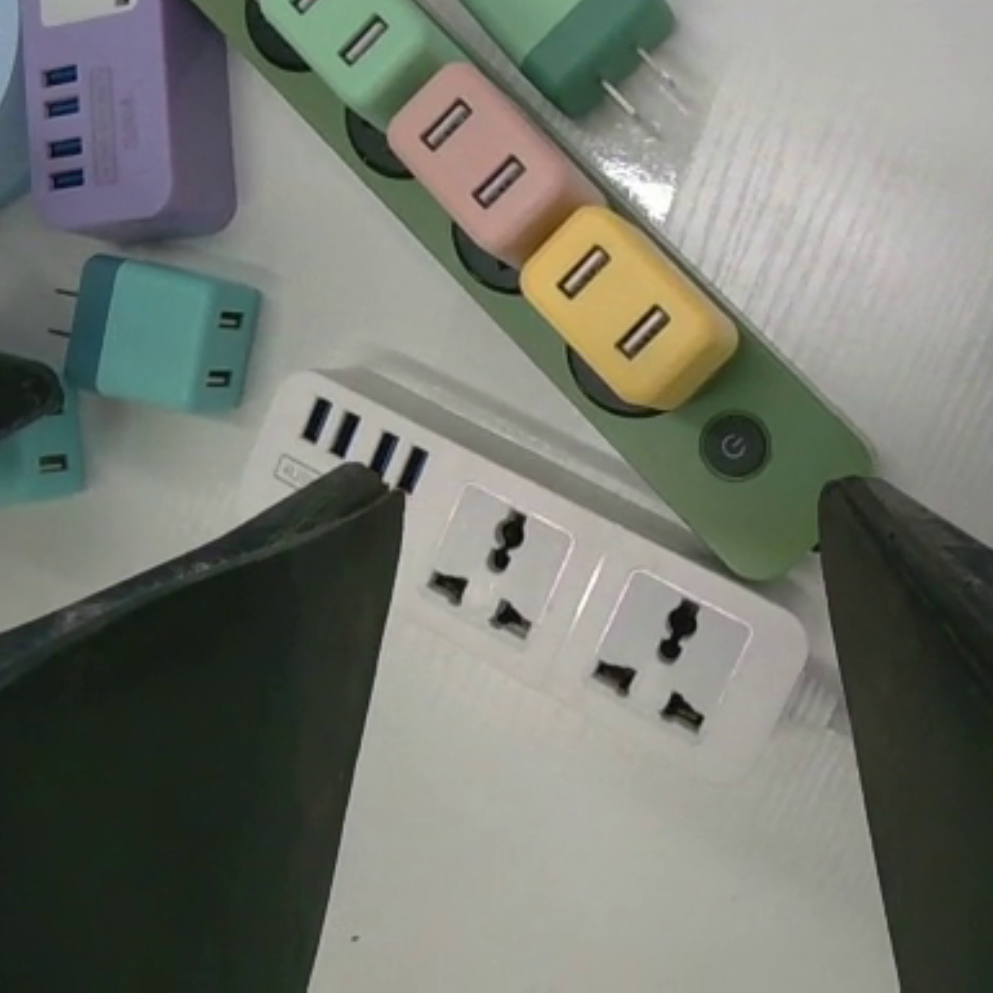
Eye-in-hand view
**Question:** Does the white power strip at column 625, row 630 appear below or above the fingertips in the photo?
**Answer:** below

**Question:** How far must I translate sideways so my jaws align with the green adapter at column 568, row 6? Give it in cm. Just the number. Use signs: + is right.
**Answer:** -1.2

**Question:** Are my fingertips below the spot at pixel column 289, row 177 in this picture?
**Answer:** yes

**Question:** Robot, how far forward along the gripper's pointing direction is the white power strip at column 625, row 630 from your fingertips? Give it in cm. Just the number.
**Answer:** 3.1

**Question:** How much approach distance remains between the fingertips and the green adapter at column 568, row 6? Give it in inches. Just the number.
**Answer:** 6.3

